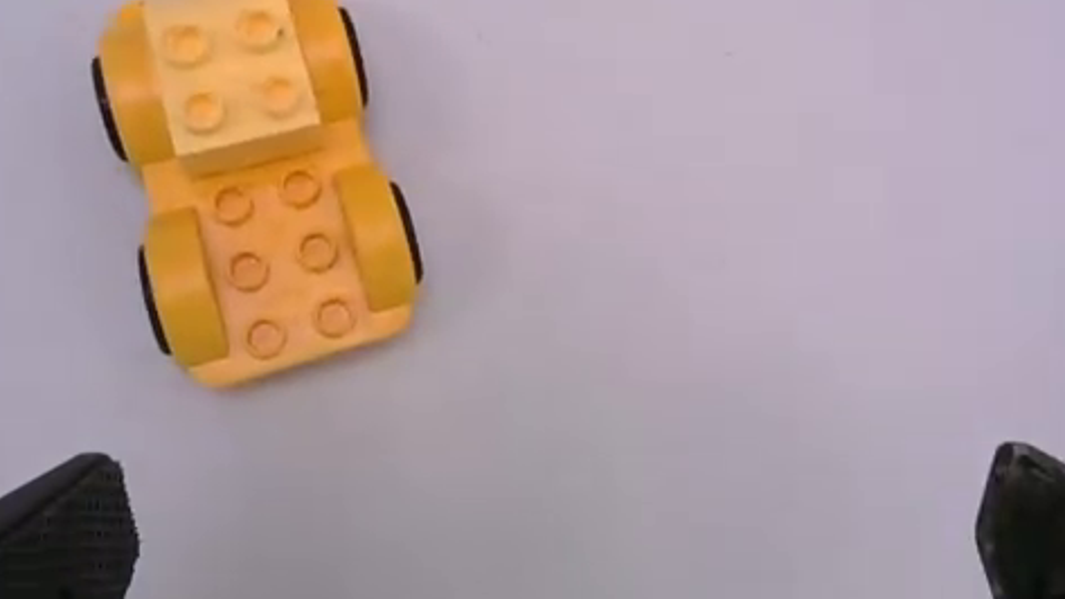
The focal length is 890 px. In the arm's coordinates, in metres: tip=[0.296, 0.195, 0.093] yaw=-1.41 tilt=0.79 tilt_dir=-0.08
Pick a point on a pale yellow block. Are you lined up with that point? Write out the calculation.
Pale yellow block: pixel (237, 88)
Going straight down, the gripper lands at: (434, 481)
Error right in the picture ≈ -0.049 m
Error up in the picture ≈ 0.082 m
Picture right, in the arm's axes = (cos(yaw), sin(yaw)) = (cos(-1.41), sin(-1.41)) = (0.160, -0.987)
Picture up, in the arm's axes = (-sin(yaw), cos(yaw)) = (0.987, 0.160)
Move = error right * picture right + error up * picture up = -0.049 * (0.160, -0.987) + 0.082 * (0.987, 0.160) = (0.073, 0.061) m
New position = tip + move = (0.296, 0.195) + (0.073, 0.061) = (0.369, 0.256) m
Distance to move = sqrt(0.073^2 + 0.061^2) = 0.095 m
Lined up (within 0.02 m)? 0.095 >= 0.02, so no
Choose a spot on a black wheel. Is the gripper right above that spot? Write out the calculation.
Black wheel: pixel (97, 75)
Going straight down, the gripper lands at: (434, 481)
Error right in the picture ≈ -0.081 m
Error up in the picture ≈ 0.088 m
Picture right, in the arm's axes = (cos(yaw), sin(yaw)) = (cos(-1.41), sin(-1.41)) = (0.160, -0.987)
Picture up, in the arm's axes = (-sin(yaw), cos(yaw)) = (0.987, 0.160)
Move = error right * picture right + error up * picture up = -0.081 * (0.160, -0.987) + 0.088 * (0.987, 0.160) = (0.074, 0.094) m
New position = tip + move = (0.296, 0.195) + (0.074, 0.094) = (0.370, 0.289) m
Distance to move = sqrt(0.074^2 + 0.094^2) = 0.120 m
Lined up (within 0.02 m)? 0.120 >= 0.02, so no
